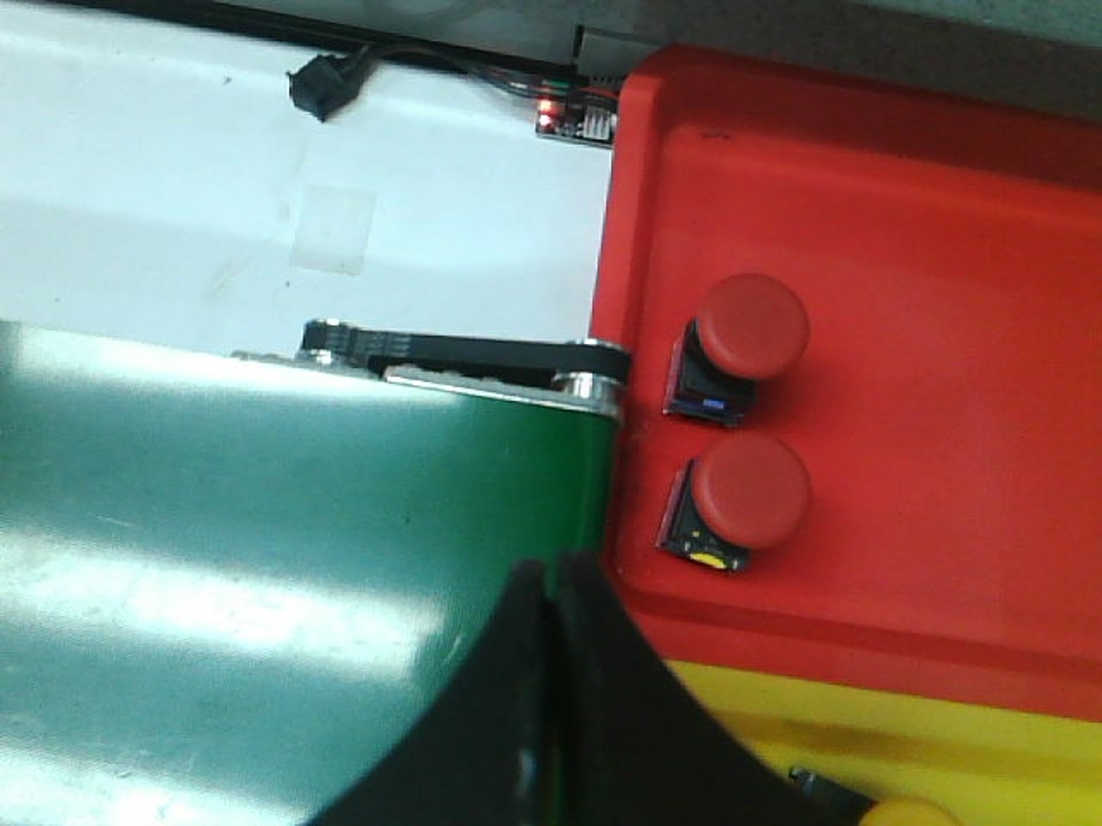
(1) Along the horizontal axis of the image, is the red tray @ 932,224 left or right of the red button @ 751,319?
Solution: right
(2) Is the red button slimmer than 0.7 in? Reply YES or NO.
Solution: NO
